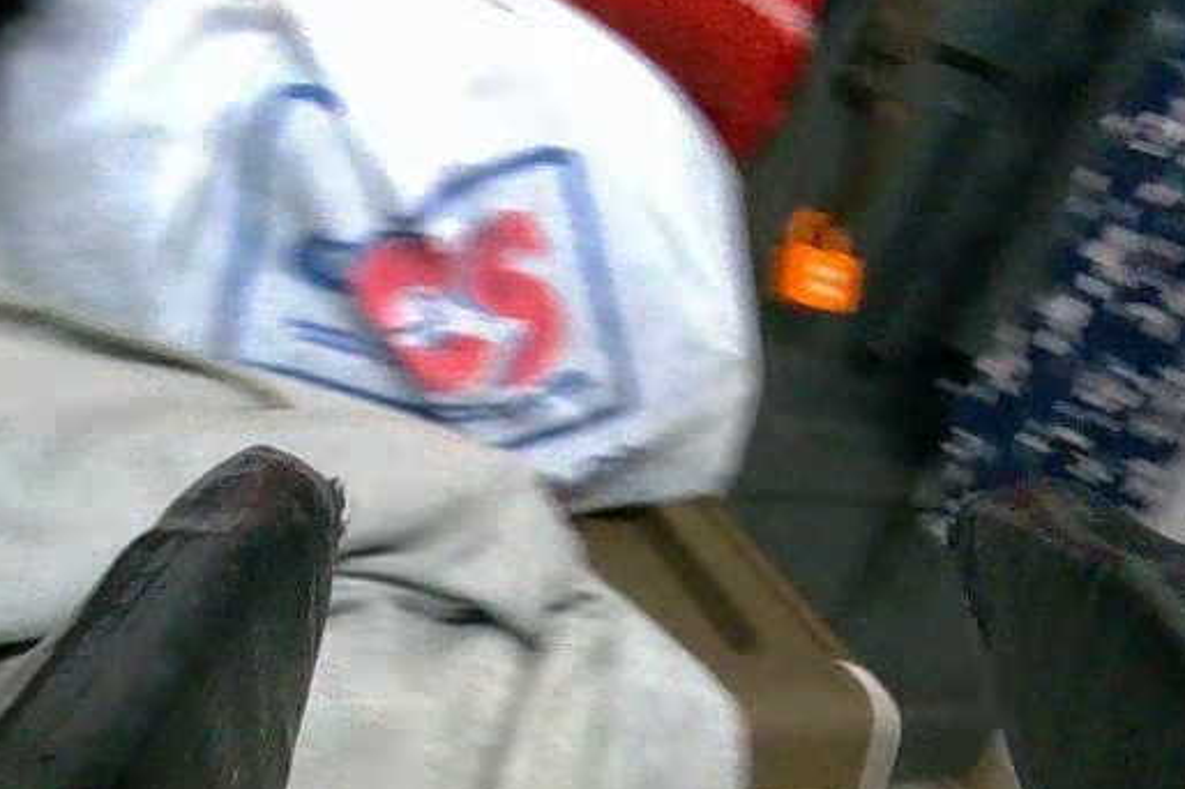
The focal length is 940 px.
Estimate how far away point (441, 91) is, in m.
0.319
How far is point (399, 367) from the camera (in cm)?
33.2
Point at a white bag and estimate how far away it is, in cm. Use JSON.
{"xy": [323, 153], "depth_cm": 31.2}
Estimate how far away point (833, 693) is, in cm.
35.4
